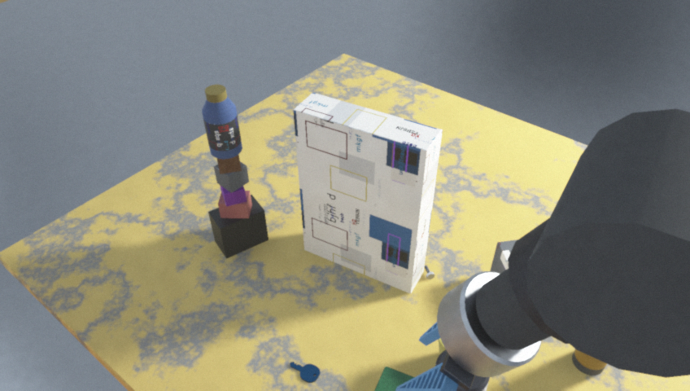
Answer this for the image: the box near (366,187) closer to the camera than the spot at (482,227)? Reply YES or NO.
YES
Camera distance of the block near (239,230), in cm?
Approx. 95.0 cm
How far back from the lens is the bottle near (221,123), in cm?
Approx. 80.7 cm
Depth-wise, the spot at (295,101) or the key near (307,371): which comes first?
The key near (307,371)
